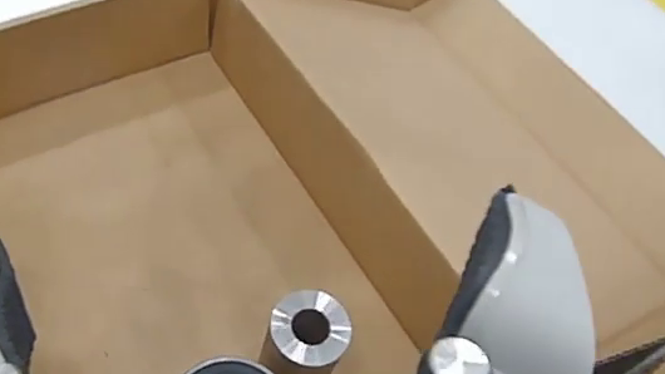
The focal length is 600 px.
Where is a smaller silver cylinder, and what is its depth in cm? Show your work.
Pixel: (306, 338)
Edge pixels: (269, 318), (337, 362)
Size in pixels = sqrt((337 - 269)**2 + (362 - 318)**2) = 81 px
Actual size ~ 3.7 cm
Depth = focal length * actual size / size in pixels = 600 * 3.7 / 81 = 27.4 cm
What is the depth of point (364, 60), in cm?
39.4
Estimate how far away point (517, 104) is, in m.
0.458
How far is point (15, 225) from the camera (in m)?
0.358
